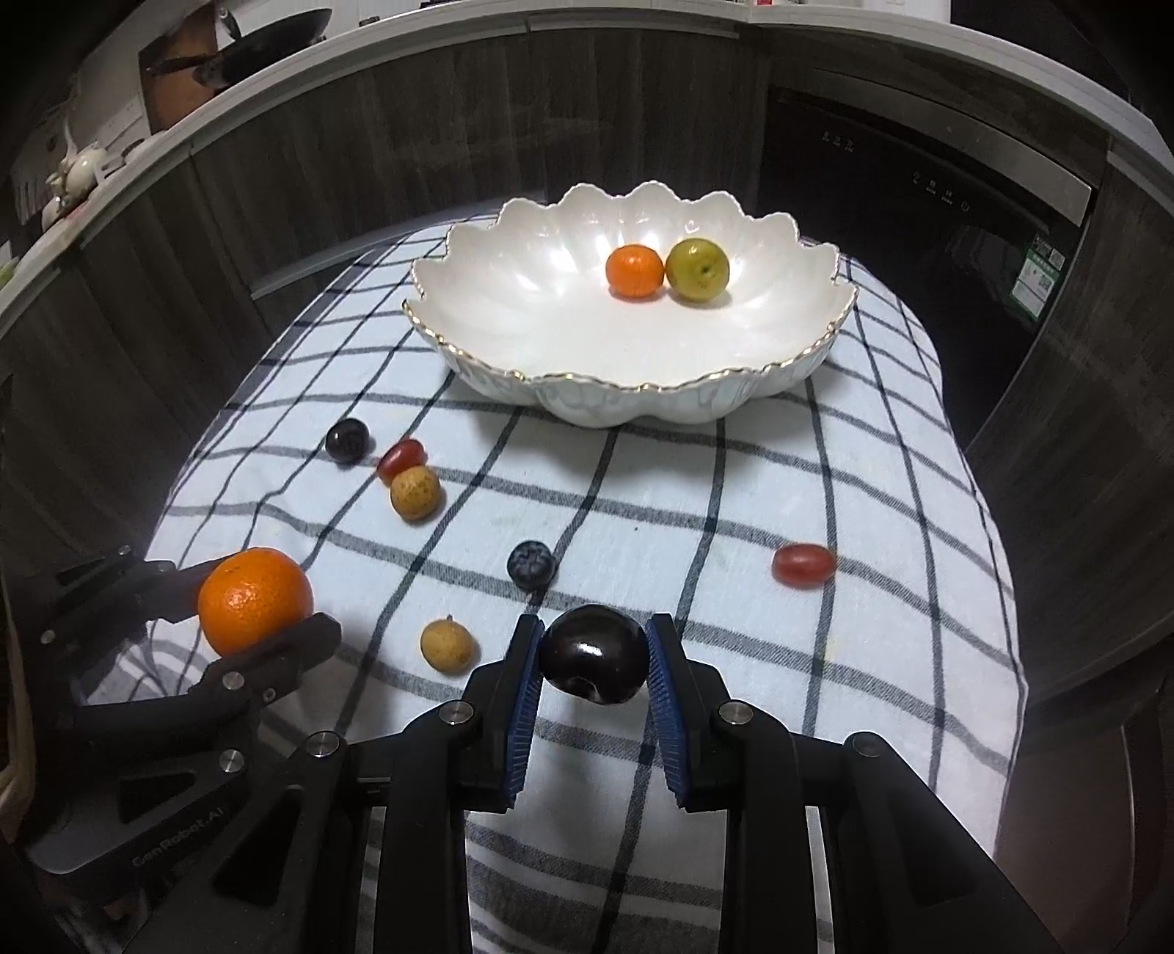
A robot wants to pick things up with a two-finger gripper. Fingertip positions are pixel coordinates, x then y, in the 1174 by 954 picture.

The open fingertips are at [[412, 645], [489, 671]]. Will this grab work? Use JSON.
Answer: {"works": false, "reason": "blocked"}

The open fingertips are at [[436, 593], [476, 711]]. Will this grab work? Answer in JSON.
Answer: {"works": true}

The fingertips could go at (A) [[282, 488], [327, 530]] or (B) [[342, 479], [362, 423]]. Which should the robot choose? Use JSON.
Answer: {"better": "B", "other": "misses"}

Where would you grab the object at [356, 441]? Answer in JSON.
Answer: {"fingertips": [[318, 454], [390, 451]]}

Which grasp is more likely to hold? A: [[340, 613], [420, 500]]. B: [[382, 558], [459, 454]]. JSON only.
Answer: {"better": "B", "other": "finger_hits_object"}

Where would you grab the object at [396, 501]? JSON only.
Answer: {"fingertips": [[416, 550], [426, 459]]}

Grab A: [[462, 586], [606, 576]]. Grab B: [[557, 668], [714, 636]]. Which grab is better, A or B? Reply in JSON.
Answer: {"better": "A", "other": "misses"}

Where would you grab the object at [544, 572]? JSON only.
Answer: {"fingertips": [[486, 586], [577, 553]]}

